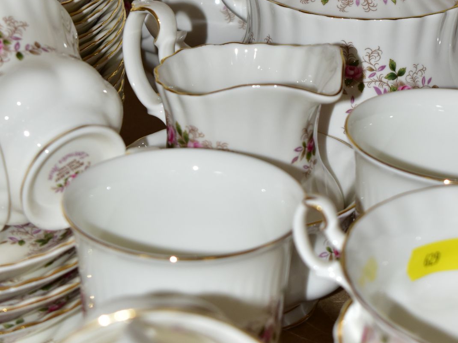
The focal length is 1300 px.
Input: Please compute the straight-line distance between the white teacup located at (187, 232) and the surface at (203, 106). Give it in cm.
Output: About 5.2 cm.
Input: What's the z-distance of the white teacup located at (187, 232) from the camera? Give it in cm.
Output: About 53.1 cm.
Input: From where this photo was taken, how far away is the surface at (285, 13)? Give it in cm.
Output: About 59.7 cm.
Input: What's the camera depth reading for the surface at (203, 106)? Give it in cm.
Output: About 54.4 cm.
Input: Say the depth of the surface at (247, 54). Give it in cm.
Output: About 58.6 cm.
